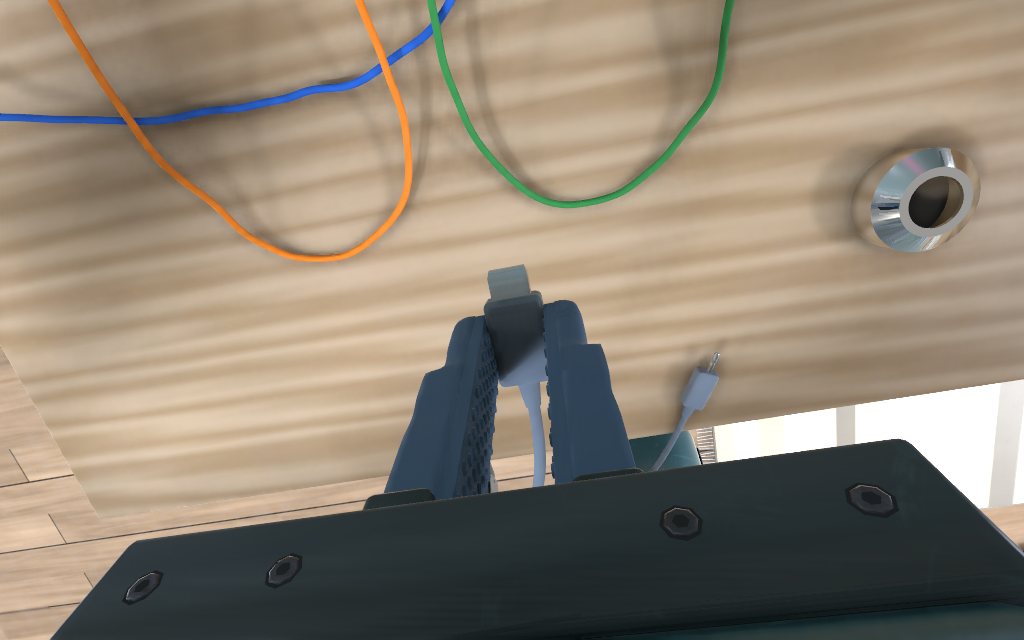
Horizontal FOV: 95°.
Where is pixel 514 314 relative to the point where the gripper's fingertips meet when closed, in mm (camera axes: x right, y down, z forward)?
(-2, -7, -10)

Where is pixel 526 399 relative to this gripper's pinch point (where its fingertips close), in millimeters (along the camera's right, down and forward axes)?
(2, 21, 0)

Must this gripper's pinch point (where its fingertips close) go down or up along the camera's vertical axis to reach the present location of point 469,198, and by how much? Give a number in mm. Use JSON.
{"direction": "up", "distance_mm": 79}

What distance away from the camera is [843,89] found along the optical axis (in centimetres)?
25.8

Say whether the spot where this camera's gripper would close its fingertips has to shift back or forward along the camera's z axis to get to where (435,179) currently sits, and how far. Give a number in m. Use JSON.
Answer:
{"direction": "forward", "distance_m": 0.133}

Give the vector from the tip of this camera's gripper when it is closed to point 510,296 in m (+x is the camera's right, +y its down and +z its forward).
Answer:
(-0.003, -0.012, -0.009)

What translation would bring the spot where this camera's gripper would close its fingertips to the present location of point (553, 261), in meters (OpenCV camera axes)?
(0.023, -0.042, 0.144)

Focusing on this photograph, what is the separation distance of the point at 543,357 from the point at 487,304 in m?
0.024

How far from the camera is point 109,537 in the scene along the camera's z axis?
1523 millimetres

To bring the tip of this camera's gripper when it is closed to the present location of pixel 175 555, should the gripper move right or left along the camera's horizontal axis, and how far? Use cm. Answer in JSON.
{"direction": "left", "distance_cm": 5.1}

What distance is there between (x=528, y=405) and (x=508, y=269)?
4.4 centimetres

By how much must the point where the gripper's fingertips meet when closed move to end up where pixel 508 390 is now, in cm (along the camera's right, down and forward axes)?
(-0.5, 4.3, 17.3)

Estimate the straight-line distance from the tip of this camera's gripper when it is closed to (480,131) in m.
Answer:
0.170

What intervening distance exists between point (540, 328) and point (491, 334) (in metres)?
0.015

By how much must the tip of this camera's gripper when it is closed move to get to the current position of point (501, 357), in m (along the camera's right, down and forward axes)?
(-0.006, 0.007, -0.006)

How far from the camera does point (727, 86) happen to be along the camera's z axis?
26.1 cm

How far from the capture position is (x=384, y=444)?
34.5cm

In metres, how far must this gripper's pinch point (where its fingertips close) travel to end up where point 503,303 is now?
0.015

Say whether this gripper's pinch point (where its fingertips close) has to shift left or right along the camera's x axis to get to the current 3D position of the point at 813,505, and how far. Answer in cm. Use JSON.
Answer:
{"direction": "right", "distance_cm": 3.1}

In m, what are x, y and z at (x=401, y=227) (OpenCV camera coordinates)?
(-0.069, -0.058, 0.296)
